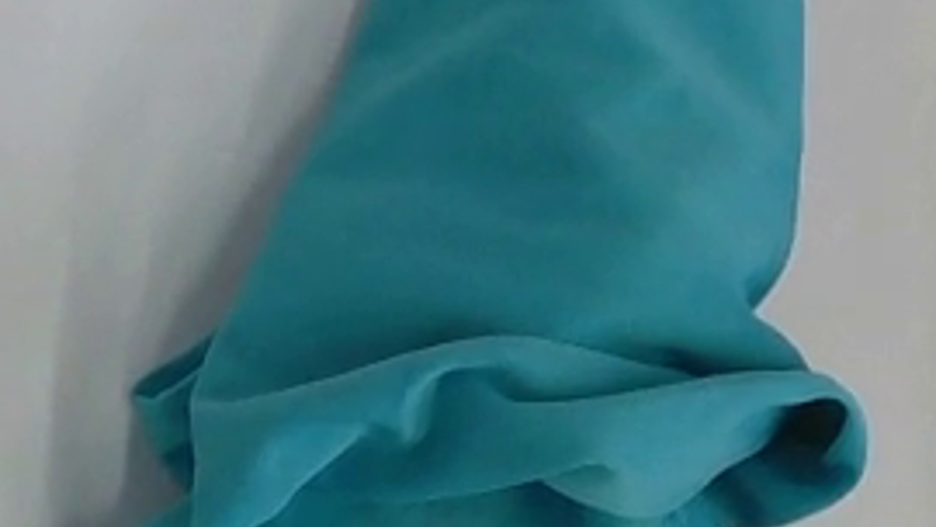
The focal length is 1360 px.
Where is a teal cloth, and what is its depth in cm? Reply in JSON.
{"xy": [476, 421], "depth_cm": 29.4}
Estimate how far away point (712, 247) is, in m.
0.301
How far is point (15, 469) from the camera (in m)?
0.340
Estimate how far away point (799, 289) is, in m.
0.461
